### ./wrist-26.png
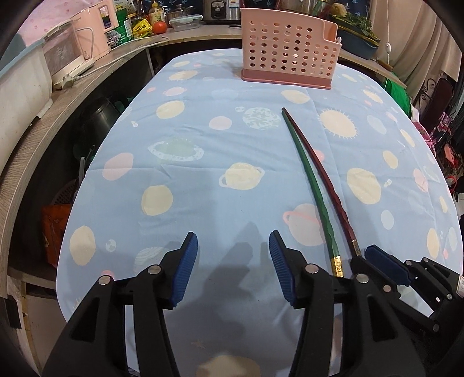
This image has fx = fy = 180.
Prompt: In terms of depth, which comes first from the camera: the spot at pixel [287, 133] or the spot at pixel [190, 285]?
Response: The spot at pixel [190, 285] is closest.

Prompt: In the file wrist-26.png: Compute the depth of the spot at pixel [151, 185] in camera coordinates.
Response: Looks like 17.4cm.

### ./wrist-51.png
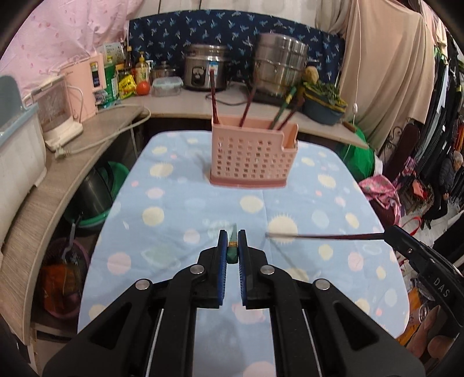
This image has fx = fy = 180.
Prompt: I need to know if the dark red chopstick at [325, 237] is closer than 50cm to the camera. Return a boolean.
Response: True

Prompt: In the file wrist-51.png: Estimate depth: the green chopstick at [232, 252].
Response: It's roughly 11.0cm from the lens.

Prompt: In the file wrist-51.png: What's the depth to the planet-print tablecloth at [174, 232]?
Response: Somewhere near 30.7cm.

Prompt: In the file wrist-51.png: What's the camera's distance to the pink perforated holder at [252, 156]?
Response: It's 35.6cm away.

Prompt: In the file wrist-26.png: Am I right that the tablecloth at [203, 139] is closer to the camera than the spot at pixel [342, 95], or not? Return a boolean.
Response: True

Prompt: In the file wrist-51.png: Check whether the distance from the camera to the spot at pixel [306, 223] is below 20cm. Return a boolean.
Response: False

